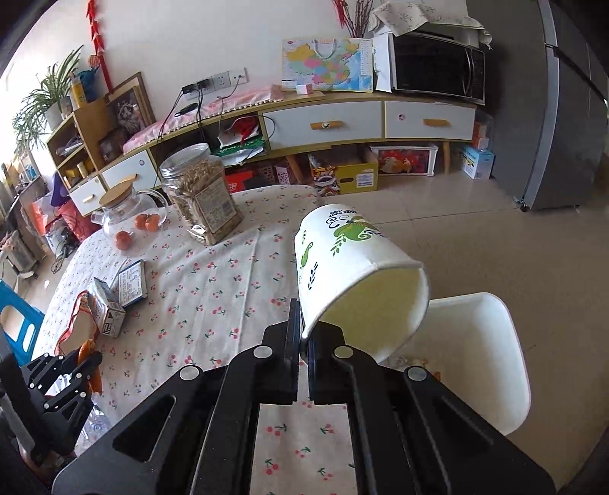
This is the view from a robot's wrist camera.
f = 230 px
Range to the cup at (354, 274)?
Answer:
0.09 m.
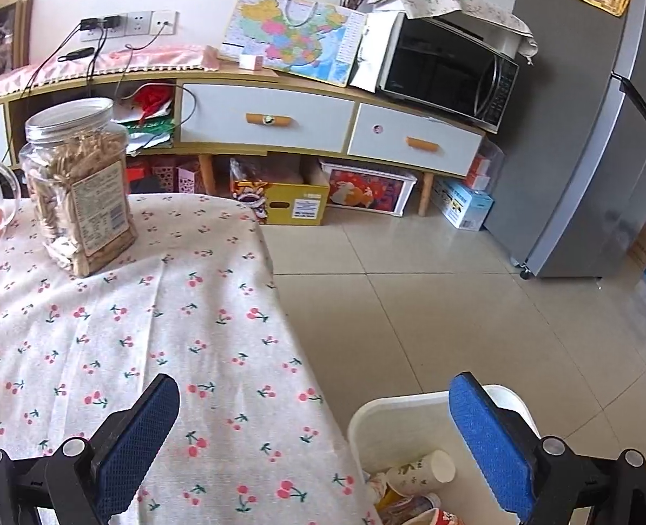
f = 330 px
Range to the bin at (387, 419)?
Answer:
0.30 m.
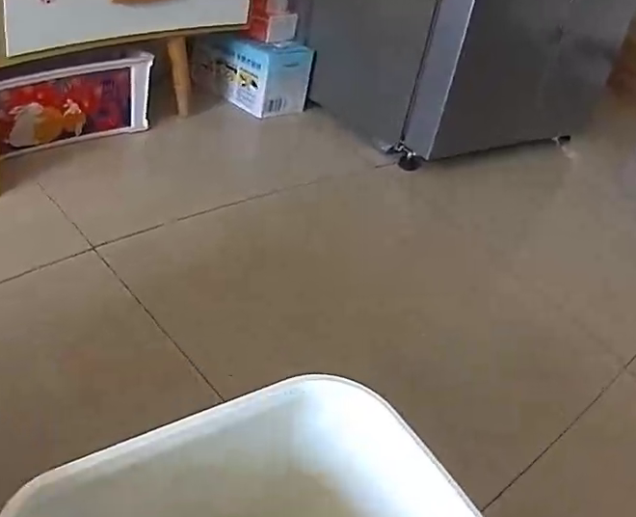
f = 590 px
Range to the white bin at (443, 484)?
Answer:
0.29 m.
